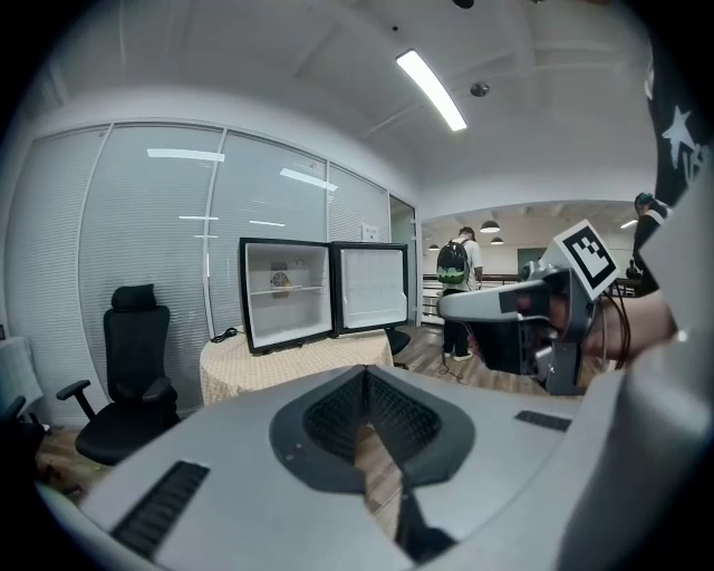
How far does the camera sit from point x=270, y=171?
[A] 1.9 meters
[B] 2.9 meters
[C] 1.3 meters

C

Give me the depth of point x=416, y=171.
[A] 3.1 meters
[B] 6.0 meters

A

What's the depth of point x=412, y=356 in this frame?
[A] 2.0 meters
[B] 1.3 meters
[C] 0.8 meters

A

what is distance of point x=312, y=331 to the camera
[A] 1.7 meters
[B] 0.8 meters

B

